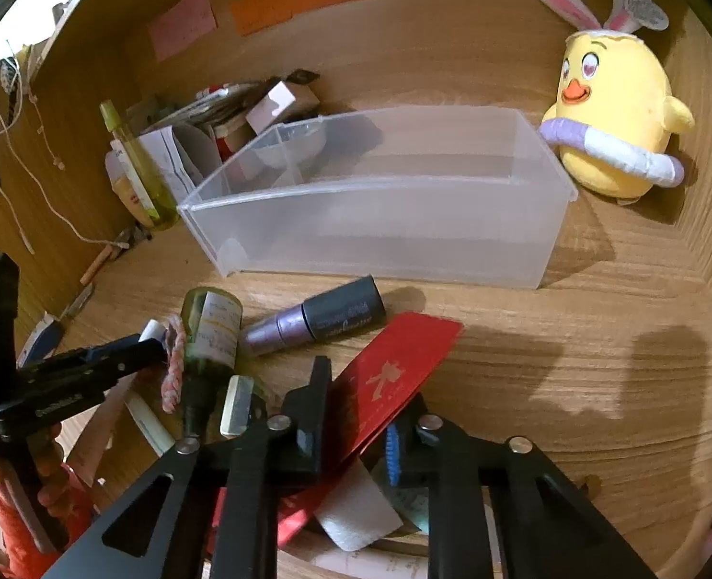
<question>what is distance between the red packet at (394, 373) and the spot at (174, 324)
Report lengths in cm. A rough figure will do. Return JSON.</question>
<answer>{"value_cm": 12}</answer>
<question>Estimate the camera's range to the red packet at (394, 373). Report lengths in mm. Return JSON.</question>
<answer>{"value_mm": 97}</answer>
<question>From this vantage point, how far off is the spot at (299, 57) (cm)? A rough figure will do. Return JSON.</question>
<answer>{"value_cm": 30}</answer>
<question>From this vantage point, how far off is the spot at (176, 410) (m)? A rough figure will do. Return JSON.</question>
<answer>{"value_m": 0.16}</answer>
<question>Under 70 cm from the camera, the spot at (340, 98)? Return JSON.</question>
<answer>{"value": true}</answer>
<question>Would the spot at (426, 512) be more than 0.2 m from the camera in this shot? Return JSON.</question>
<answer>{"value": false}</answer>
